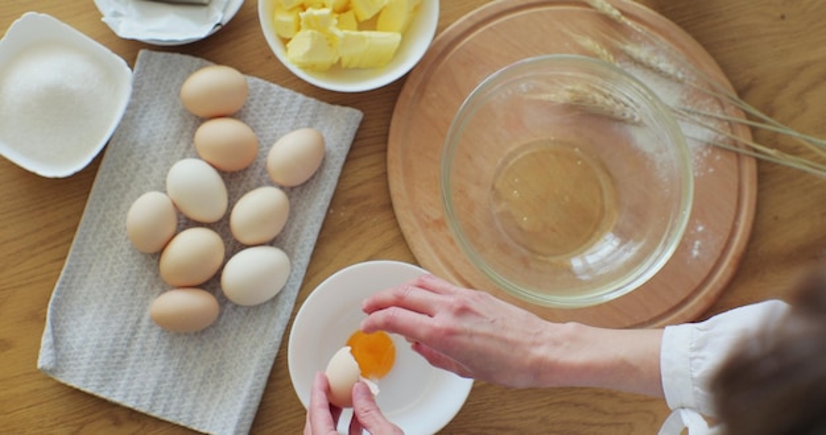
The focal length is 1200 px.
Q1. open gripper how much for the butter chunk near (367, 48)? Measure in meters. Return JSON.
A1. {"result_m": 0.030}

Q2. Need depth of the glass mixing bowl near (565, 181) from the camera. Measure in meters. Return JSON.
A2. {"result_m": 1.001}

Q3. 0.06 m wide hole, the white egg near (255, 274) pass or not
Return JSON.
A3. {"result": true}

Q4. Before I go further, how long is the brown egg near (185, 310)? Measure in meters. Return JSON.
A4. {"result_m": 0.055}

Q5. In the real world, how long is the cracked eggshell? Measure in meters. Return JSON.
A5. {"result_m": 0.046}

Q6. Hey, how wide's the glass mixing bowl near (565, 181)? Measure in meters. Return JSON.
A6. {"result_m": 0.213}

